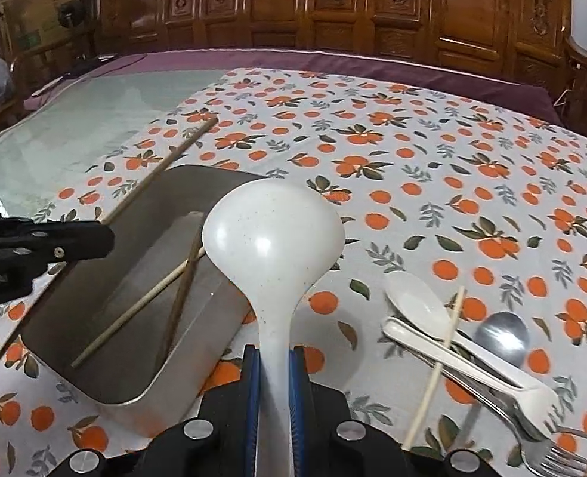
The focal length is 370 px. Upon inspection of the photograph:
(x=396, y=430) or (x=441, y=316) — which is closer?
(x=396, y=430)

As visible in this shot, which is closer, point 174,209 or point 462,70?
point 174,209

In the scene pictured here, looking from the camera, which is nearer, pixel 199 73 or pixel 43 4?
pixel 199 73

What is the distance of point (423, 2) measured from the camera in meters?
0.987

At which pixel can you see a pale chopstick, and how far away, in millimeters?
(437,374), 210 millimeters

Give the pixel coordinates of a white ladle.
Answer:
[273, 236]

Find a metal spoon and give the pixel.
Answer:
(506,335)

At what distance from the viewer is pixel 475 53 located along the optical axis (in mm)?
988

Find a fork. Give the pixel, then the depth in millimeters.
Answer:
(556,460), 158 millimeters

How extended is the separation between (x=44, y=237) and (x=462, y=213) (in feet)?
1.120

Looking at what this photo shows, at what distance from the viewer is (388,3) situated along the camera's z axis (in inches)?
40.94

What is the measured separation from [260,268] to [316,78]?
593 mm

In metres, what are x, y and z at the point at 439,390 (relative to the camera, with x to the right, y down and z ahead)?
(0.095, 0.095, 0.208)

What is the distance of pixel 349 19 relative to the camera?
112.1 cm

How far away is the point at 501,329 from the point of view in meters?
0.214

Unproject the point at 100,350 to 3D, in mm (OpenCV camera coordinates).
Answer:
(-144, 82, 239)

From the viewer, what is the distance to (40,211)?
0.383 m

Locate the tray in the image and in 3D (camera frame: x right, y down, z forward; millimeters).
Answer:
(210, 338), at (-51, 61, 216)

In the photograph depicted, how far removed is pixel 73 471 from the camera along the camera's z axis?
54 millimetres

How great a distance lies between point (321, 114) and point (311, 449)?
0.490 meters

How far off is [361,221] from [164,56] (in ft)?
4.724

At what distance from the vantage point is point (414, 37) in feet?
3.464
